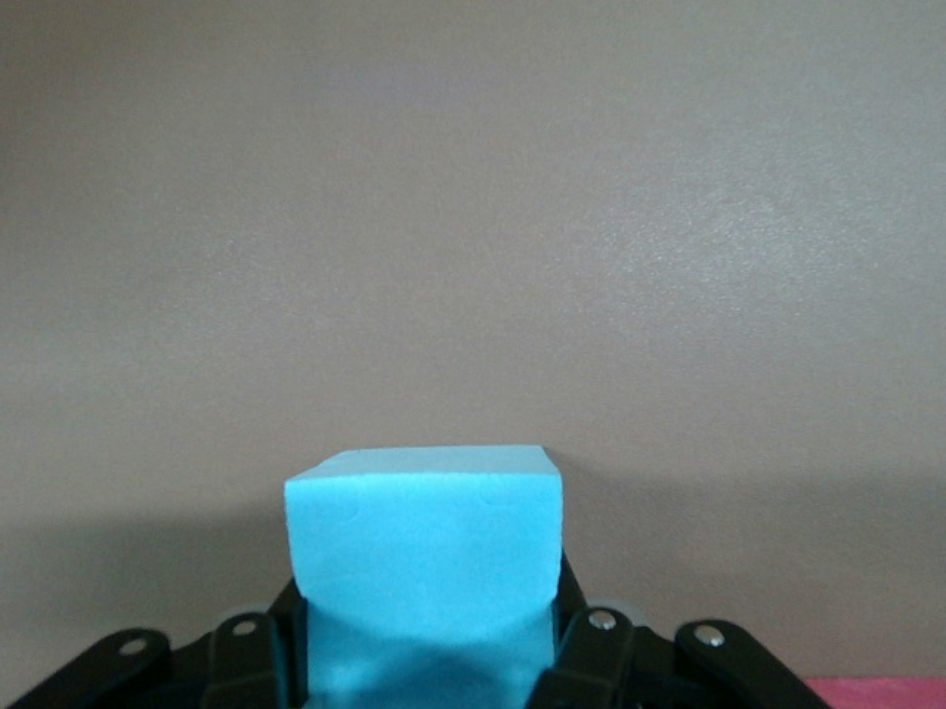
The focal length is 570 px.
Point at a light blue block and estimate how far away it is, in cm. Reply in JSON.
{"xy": [424, 550], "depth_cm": 12.1}
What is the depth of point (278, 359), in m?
0.19
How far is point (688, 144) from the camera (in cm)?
18.5
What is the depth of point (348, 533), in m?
0.12
